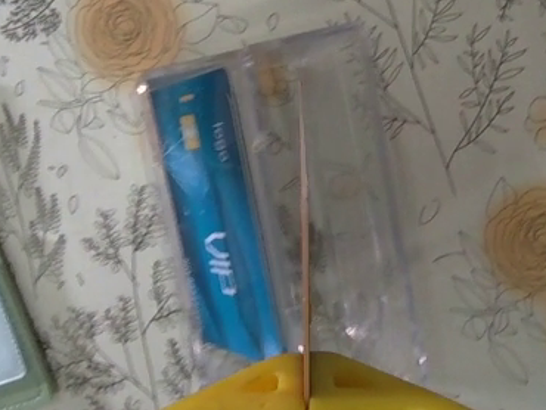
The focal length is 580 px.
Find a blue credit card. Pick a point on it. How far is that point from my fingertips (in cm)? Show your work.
Where the fingertips would meet: at (305, 381), depth ≈ 9.3 cm
Blue credit card: at (194, 106), depth ≈ 18.0 cm
Ahead = object depth - fingertip depth = 18.0 - 9.3 = 8.7 cm
Right of the fingertips ≈ -3.4 cm
Down from the fingertips ≈ -5.3 cm
Total distance = √(ahead² + right² + down²) = √(8.7² + (-3.4)² + (-5.3)²) = 10.7 cm
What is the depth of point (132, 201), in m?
0.218
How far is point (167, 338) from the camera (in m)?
0.223
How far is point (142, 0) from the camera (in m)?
0.210
